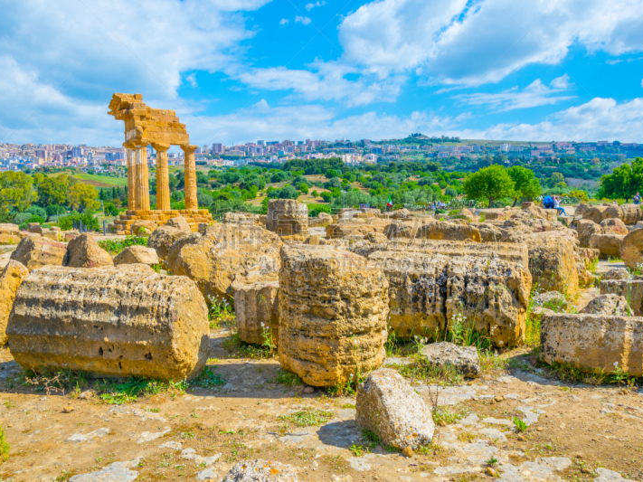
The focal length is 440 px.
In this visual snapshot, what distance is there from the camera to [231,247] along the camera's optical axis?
754 cm

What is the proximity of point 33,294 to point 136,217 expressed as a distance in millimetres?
16828

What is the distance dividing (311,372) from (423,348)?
1.33 metres

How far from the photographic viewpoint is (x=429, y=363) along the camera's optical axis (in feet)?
15.8

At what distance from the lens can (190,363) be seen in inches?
179

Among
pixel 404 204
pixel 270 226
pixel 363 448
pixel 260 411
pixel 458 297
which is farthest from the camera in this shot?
pixel 404 204

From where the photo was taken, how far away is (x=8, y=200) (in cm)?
5313

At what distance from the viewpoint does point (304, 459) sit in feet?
10.8

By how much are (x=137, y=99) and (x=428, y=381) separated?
21174 millimetres

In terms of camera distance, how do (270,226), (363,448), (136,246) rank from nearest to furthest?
1. (363,448)
2. (136,246)
3. (270,226)

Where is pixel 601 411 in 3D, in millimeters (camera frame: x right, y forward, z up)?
(2512, 3911, -1532)

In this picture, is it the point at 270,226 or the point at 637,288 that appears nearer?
the point at 637,288

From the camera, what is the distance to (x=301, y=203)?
486 inches

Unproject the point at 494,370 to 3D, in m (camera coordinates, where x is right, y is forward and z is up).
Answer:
(1.96, 4.96, -1.47)

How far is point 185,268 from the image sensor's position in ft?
23.0

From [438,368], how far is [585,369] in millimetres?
1491

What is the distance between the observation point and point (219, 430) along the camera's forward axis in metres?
3.77

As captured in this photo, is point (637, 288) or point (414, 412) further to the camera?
point (637, 288)

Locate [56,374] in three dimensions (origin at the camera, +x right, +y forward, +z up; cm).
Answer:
(-286, 472, -145)

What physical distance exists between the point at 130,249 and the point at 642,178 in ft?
193

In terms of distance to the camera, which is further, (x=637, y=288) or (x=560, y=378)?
(x=637, y=288)

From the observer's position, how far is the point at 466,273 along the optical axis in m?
5.42

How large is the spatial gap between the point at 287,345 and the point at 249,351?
4.15 feet
